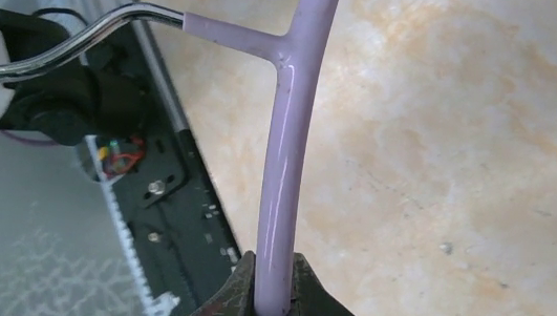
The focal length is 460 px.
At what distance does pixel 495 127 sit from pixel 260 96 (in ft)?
0.630

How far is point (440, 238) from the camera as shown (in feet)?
1.028

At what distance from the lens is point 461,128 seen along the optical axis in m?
0.311

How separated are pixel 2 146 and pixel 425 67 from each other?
54.4 centimetres

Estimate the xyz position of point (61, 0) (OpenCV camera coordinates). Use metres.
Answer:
(-0.252, -0.182, 0.550)

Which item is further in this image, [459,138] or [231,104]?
[231,104]

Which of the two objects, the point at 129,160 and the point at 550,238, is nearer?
the point at 550,238

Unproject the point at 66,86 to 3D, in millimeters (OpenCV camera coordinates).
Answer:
(-165, -55, 363)

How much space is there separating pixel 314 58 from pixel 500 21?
0.256m

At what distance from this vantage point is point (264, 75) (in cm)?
39.9

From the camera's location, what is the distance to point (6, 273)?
0.588m

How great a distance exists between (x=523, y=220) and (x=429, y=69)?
0.122m

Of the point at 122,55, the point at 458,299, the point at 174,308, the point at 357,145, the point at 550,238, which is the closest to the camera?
the point at 550,238

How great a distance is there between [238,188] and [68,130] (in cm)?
14.8

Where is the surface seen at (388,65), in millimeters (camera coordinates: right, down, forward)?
(82, -68, 341)

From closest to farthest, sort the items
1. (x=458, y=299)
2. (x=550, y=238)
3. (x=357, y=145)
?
(x=550, y=238), (x=458, y=299), (x=357, y=145)

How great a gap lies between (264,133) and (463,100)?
163mm

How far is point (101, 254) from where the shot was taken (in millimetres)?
494

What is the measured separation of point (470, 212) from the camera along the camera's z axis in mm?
304

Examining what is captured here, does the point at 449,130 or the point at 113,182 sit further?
the point at 113,182

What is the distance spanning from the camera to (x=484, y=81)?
304mm

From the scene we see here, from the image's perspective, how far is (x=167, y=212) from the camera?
0.446 meters

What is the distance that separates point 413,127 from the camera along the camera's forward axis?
12.92 inches
